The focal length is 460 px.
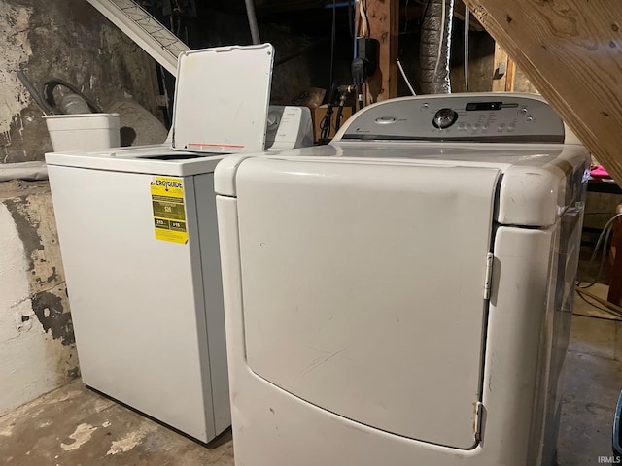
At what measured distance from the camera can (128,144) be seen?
86.3 inches

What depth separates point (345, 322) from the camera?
2.79ft

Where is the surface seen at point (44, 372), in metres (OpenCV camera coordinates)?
(-1.06, 0.56, 1.84)

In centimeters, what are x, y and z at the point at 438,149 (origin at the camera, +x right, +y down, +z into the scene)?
(32, -21, 114)

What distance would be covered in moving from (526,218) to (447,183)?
0.40ft

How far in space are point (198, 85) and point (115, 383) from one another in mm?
1174

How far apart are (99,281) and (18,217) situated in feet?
1.29

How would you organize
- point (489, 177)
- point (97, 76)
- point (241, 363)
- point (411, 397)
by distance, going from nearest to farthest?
point (489, 177) → point (411, 397) → point (241, 363) → point (97, 76)

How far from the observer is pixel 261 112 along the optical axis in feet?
5.19

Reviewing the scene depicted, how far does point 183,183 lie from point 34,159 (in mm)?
1255

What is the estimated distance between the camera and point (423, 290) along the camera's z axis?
2.48 ft

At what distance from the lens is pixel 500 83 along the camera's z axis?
365 centimetres

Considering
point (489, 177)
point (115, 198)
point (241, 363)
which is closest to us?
point (489, 177)

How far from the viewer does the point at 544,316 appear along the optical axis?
0.71m

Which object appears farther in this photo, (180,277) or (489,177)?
(180,277)

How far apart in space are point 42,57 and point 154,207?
4.16ft

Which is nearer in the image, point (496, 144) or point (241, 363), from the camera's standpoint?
point (241, 363)

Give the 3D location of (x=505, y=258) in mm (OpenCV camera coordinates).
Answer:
(290, 38, 684)

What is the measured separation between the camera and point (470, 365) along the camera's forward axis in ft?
2.47

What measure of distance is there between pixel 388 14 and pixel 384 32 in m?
0.07

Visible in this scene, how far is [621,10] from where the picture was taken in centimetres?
60

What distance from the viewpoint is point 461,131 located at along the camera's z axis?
1.32m

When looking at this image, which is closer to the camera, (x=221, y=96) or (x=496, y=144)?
(x=496, y=144)
